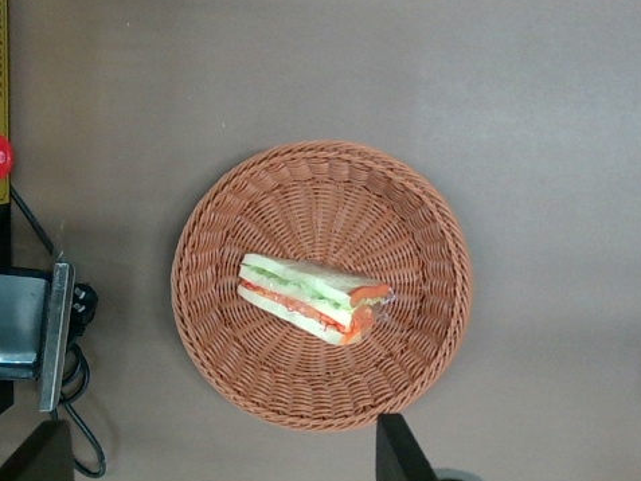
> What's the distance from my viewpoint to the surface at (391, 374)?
Around 54.8 cm.
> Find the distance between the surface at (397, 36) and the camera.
It's about 52.6 cm away.
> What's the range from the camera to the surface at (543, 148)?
It's 54.7 cm away.
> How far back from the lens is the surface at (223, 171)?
Close to 54.2 cm.
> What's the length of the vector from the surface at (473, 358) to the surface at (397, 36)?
roughly 35.0 cm
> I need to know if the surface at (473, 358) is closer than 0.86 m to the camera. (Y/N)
Y.
